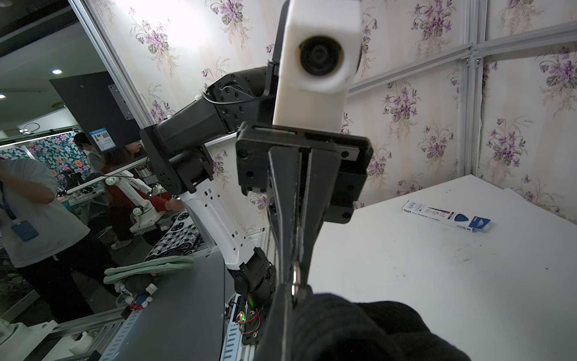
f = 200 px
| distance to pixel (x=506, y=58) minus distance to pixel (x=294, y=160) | 41.6 cm |
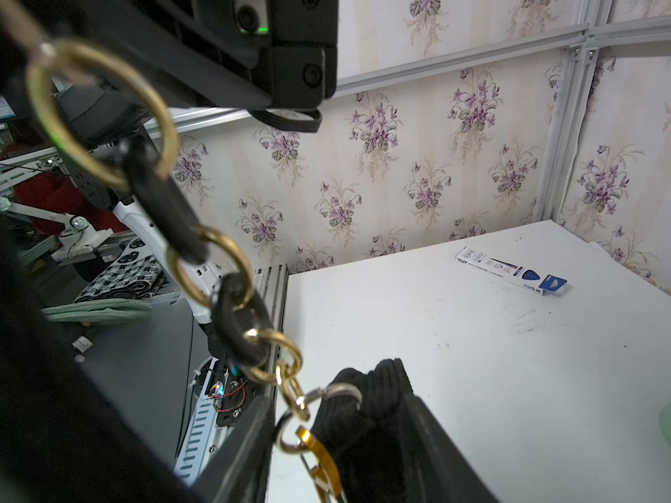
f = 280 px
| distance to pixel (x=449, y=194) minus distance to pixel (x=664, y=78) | 24.8 cm |
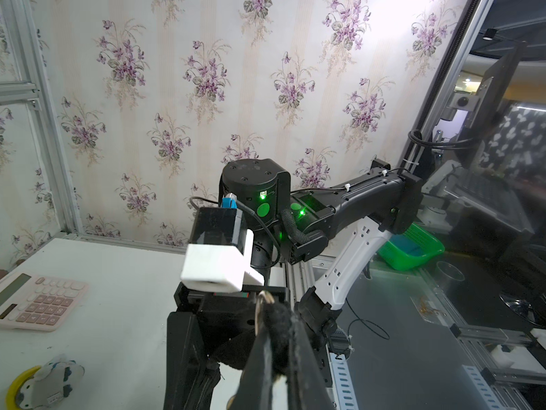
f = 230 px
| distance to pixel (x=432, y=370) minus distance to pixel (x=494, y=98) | 10.6 cm |
